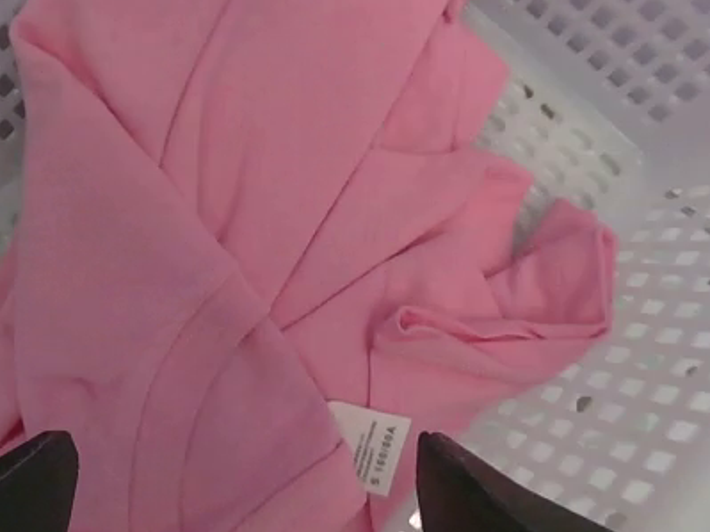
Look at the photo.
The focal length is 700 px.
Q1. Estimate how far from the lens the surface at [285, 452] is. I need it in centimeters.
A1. 22.2 cm

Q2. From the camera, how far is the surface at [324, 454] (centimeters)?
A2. 22.1 cm

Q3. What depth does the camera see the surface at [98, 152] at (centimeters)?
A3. 22.0 cm

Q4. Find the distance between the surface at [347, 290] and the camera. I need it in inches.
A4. 9.6 in

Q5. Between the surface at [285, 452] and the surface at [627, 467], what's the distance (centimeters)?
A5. 10.2 cm

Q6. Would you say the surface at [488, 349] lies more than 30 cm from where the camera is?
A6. No

